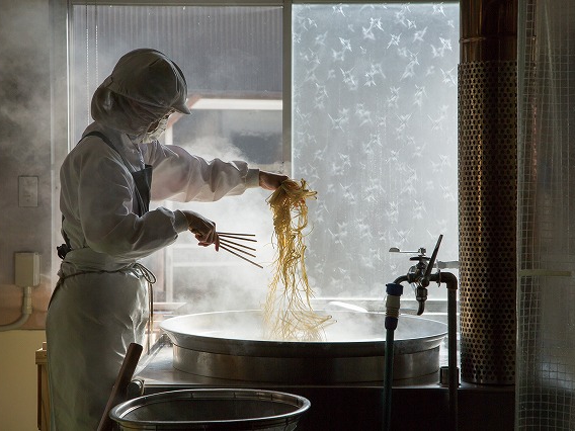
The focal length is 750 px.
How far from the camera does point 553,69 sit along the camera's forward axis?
6.11 feet

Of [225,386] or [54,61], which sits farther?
[54,61]

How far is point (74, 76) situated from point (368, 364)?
2.60 m

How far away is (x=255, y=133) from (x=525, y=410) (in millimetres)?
2490

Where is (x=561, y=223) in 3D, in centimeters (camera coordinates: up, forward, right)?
(-2, 188, 69)

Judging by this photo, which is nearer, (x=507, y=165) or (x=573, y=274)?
(x=573, y=274)

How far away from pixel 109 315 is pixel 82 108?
1.96 metres

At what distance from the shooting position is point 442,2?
401 cm

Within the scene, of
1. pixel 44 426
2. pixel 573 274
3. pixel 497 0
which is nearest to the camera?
pixel 573 274

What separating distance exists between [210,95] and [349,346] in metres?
2.24

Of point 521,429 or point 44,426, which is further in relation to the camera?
point 44,426

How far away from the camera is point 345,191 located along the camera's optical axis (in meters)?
4.05

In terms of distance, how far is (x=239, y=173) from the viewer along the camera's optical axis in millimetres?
2853

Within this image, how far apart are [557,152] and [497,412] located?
0.80 m

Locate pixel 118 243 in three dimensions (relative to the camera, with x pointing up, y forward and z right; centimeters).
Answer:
(-8, 223, -51)

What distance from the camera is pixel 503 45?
2249 mm

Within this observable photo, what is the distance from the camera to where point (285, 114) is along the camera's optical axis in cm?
404

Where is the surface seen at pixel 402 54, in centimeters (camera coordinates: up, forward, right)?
(87, 403, 62)

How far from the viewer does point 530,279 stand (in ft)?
6.24

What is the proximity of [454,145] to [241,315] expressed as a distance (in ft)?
5.59

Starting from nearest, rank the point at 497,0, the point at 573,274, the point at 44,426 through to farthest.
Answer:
the point at 573,274 < the point at 497,0 < the point at 44,426

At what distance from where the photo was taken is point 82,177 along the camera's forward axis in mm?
2304

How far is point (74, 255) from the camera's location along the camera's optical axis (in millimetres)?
2452
